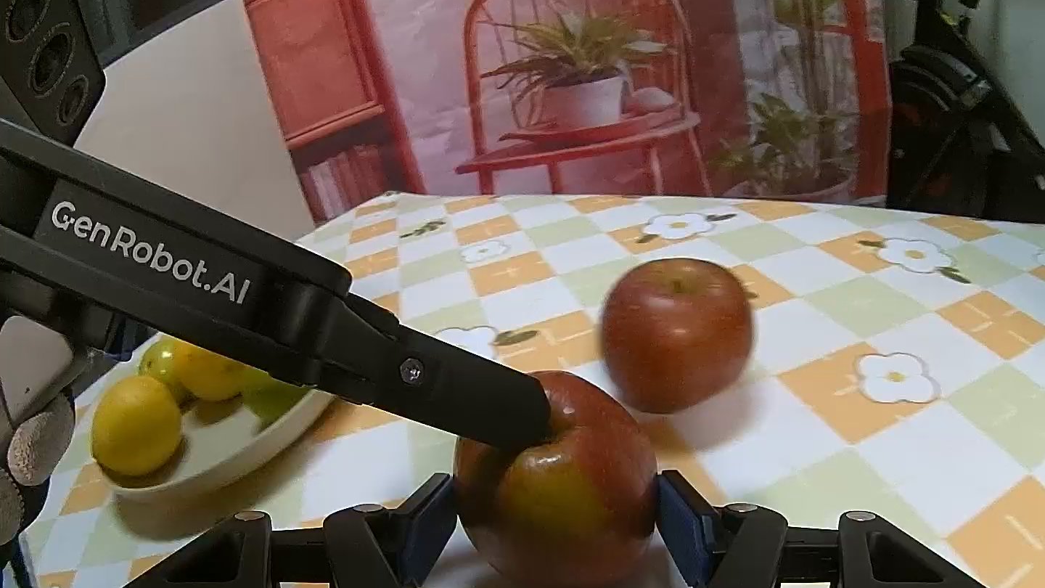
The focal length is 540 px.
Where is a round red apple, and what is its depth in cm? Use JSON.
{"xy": [562, 514], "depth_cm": 11.4}
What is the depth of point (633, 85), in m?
0.870
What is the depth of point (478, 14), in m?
0.754
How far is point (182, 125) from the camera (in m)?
0.943
